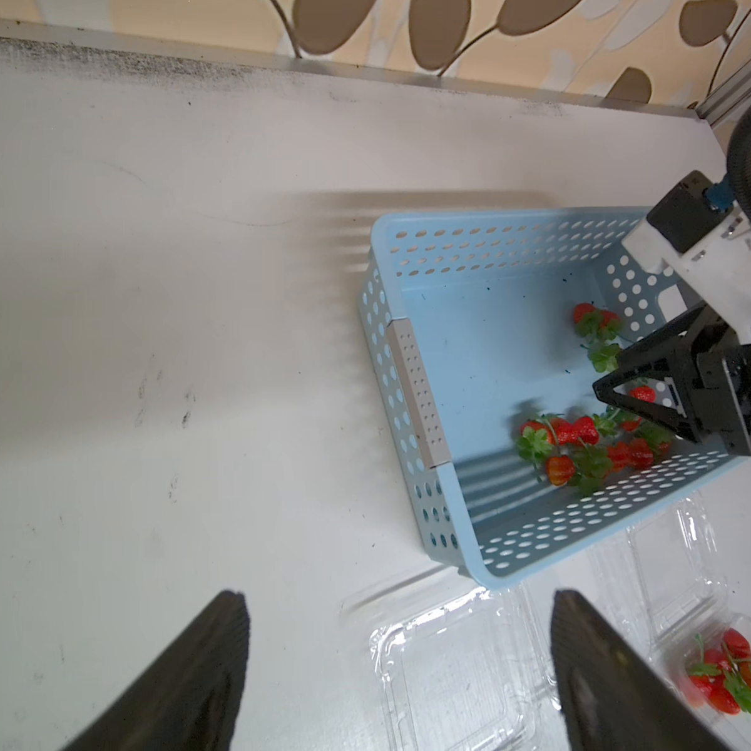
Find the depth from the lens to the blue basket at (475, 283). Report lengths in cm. 37.7
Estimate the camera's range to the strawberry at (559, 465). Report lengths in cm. 33.3
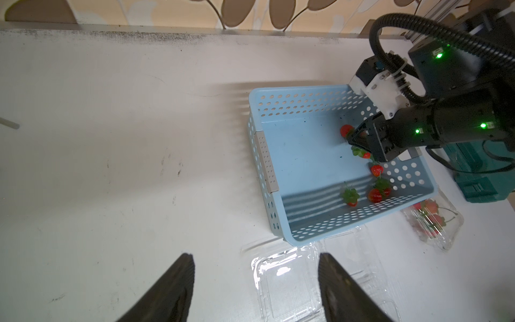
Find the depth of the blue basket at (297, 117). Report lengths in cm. 37.4
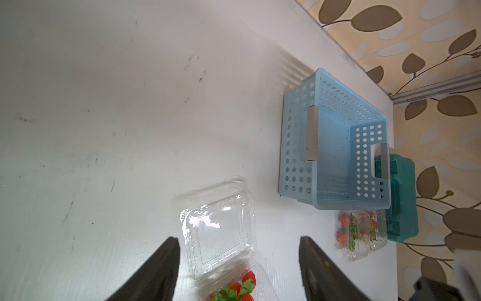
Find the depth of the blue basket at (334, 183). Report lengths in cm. 40.5
